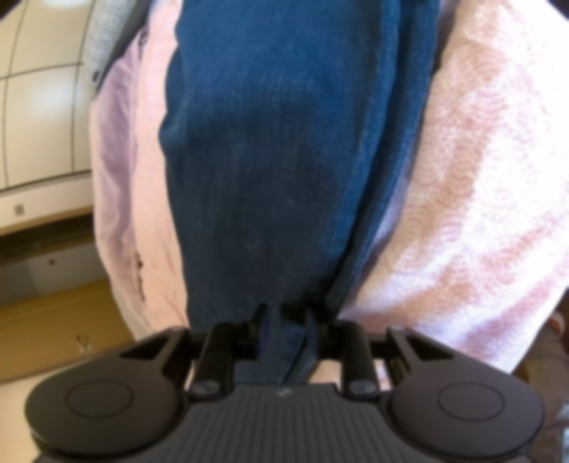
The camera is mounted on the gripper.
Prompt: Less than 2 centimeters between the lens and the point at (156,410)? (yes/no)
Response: No

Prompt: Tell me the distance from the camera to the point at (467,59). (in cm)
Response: 7.3

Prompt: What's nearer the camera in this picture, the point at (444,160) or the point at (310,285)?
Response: point at (444,160)

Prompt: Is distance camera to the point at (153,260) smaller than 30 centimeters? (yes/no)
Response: No

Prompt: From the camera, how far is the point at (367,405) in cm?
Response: 5.1

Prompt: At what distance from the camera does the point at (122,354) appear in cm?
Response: 6.7

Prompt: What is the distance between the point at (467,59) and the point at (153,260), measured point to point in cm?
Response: 62.6

